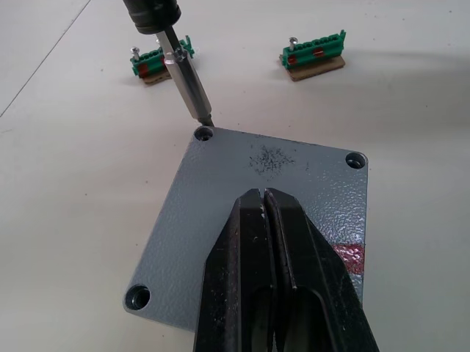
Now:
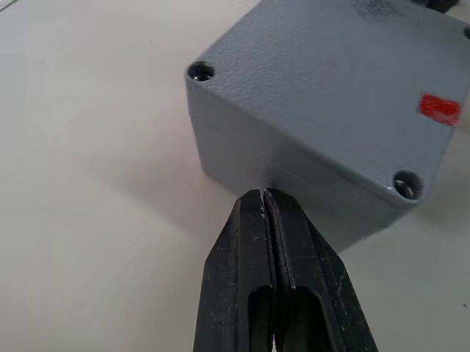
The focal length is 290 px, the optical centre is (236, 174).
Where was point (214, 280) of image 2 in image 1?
on the gripper
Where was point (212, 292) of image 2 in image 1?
on the gripper
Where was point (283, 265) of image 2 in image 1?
on the gripper
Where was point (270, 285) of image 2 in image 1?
on the gripper
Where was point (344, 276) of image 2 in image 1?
on the gripper
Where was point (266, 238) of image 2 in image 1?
on the gripper
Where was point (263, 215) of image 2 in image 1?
on the gripper
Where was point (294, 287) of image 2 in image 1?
on the gripper
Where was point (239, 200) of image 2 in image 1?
on the gripper
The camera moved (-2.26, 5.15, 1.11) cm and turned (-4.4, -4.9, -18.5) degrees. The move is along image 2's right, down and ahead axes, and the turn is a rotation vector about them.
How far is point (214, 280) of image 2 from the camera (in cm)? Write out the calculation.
In image 1: it moves with the camera, so can't triangulate
Depth by eye ≈ 6.0 cm
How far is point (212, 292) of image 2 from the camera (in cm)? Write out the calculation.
In image 1: it moves with the camera, so can't triangulate
Depth by eye ≈ 5.8 cm
